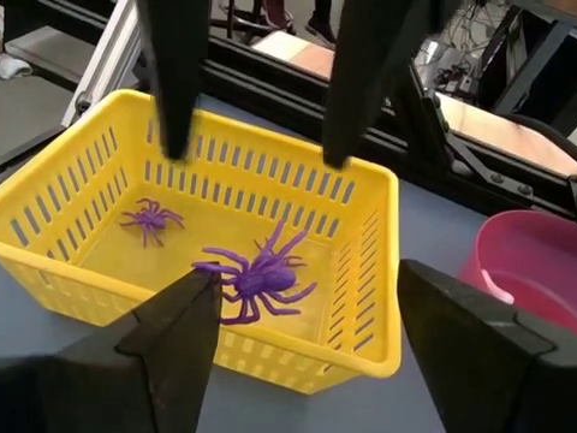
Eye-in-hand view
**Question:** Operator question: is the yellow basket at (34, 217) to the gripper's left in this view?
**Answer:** yes

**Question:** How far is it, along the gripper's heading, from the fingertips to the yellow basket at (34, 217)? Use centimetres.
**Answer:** 5.3

